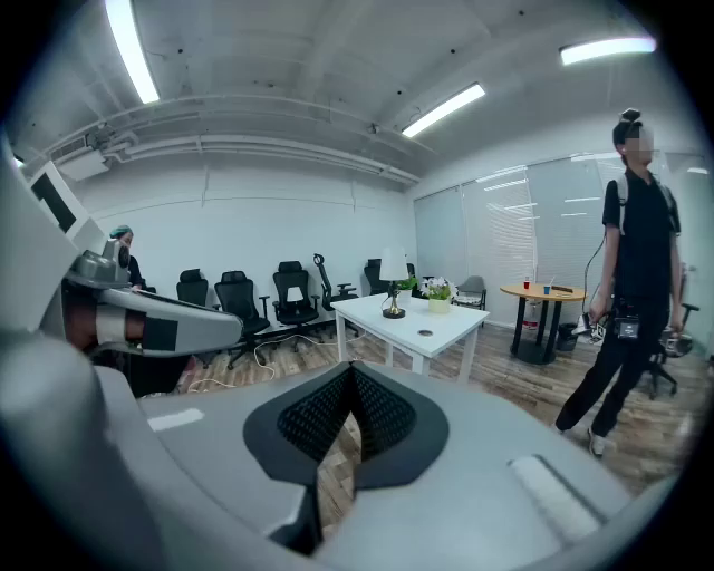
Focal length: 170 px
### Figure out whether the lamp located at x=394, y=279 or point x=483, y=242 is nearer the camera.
The lamp located at x=394, y=279, I think.

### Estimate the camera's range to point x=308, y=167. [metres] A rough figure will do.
Roughly 2.5 metres.

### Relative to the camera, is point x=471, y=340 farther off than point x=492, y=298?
no

